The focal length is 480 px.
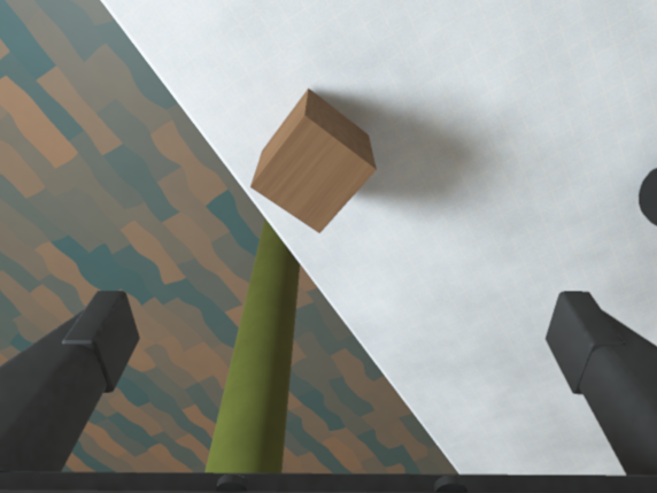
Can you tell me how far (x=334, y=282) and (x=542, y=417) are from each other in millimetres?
197

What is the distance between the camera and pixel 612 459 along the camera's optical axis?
0.380 meters

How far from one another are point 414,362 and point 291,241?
0.404ft

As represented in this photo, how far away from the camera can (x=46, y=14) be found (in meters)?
0.904

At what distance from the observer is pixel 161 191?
109.3 cm

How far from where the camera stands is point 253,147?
0.806 feet

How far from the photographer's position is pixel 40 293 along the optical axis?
1243 millimetres

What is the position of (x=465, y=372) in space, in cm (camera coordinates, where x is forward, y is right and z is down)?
(33.0, 9.4, 8.7)

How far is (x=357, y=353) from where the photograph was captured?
135.4cm

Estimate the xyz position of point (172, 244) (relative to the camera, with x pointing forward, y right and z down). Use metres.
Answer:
(1.166, -0.374, -0.005)

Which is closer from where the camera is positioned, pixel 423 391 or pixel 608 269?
pixel 608 269

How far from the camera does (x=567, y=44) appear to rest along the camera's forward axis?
22.0cm

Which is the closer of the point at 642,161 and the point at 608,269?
the point at 642,161

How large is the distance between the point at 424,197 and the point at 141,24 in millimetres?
160

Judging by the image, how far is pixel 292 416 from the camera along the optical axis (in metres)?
1.491

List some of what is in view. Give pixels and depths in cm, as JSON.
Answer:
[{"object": "block", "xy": [314, 162], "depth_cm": 20.2}]

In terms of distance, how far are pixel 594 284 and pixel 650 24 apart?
145 mm

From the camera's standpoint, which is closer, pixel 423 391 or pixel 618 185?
pixel 618 185
